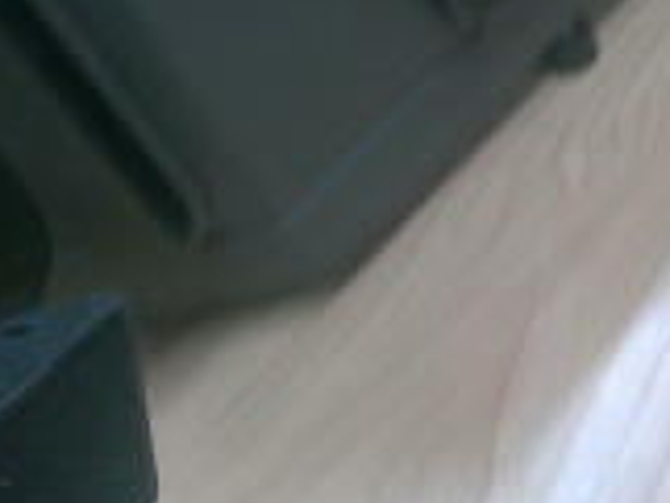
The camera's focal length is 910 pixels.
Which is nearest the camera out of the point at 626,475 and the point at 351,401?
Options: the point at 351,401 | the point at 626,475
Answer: the point at 626,475
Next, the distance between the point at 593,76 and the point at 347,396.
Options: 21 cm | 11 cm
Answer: 11 cm
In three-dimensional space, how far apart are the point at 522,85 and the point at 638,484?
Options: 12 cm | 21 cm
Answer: 12 cm
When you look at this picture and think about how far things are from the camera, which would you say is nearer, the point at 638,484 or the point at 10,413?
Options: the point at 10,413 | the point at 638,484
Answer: the point at 10,413
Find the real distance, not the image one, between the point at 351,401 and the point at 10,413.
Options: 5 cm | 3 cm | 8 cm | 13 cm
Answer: 13 cm
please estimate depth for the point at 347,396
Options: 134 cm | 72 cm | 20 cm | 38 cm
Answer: 20 cm
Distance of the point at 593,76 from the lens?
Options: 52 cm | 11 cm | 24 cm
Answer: 24 cm
